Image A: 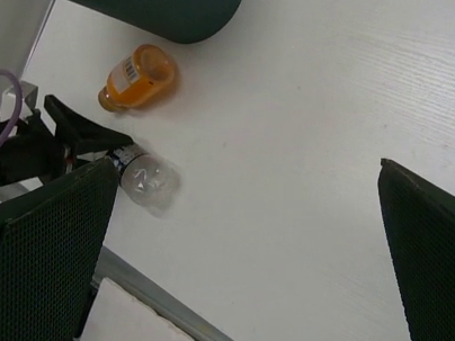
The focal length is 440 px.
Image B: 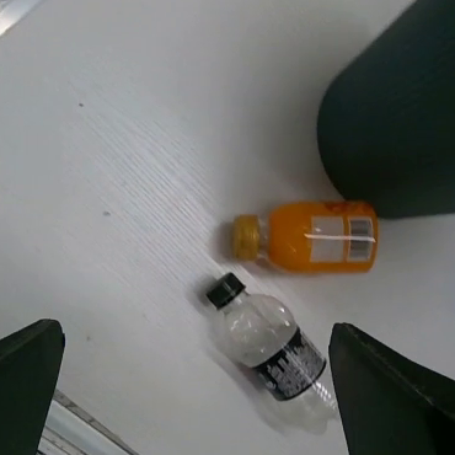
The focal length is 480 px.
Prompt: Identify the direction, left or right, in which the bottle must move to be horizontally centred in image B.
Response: left

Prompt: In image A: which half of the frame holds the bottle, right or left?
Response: left

